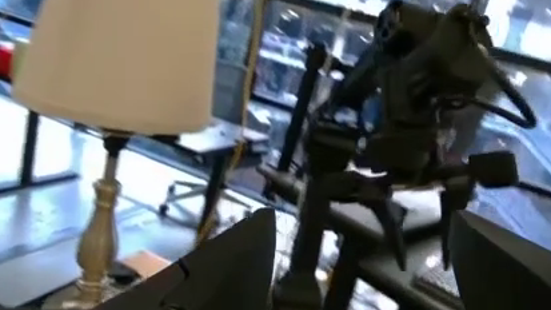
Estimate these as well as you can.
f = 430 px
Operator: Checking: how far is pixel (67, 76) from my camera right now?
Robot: 0.52 m
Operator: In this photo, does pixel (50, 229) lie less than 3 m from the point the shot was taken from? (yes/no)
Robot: yes
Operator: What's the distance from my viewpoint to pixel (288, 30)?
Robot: 3.49 m
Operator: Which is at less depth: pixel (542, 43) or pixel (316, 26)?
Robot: pixel (542, 43)
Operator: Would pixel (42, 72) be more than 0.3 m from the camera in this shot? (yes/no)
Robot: yes
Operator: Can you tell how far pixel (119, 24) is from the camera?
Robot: 0.52 m
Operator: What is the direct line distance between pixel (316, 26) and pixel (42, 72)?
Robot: 3.06 m
